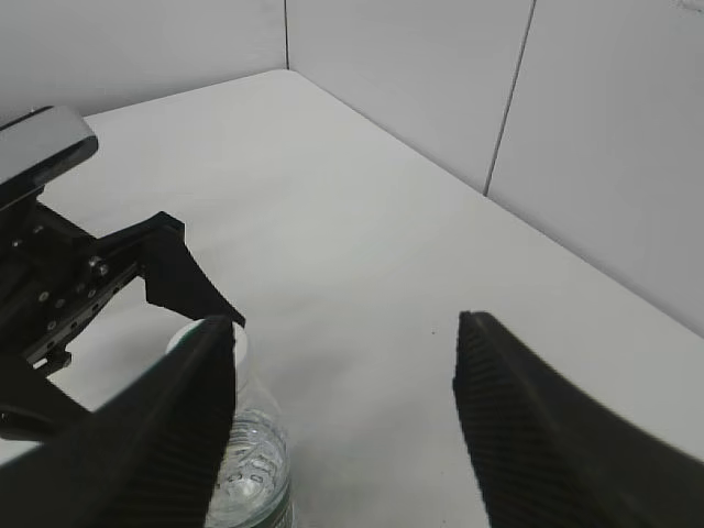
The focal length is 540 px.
How much deeper does point (270, 89) sit in the image than point (404, 79)? Reply in plain English.

It's 150 millimetres deeper.

Camera distance of point (649, 256)? Reply in plain English.

Estimated at 497 millimetres.

What is the depth value of point (436, 316)? Reply in plain English.

It's 476 millimetres away.

Point (564, 158): less than 400 millimetres from camera?

Nope

What depth does the camera see point (546, 342) at? Reply in plain English.

The camera is 456 millimetres from point (546, 342).

depth from camera for point (143, 364)
Reply in plain English.

Somewhere near 425 millimetres.

What is the Euclidean distance between point (404, 79) and point (436, 316)? Reply in plain English.

About 359 millimetres.

